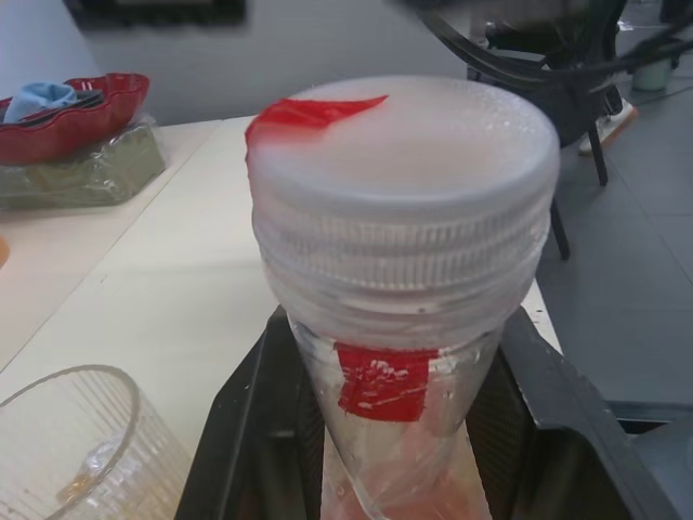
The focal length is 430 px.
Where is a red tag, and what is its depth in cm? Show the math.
Location: (386, 381)
Edge pixels: (345, 381), (426, 386)
Size in pixels = √((426 - 345)² + (386 - 381)²) = 81 px
Real size ≈ 1.1 cm
Distance from the camera = focal length · real size / size in pixels = 430 · 1.1 / 81 = 5.8 cm
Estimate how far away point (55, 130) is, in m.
0.45
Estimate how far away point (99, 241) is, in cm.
44.3
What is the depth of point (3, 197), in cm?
53.0
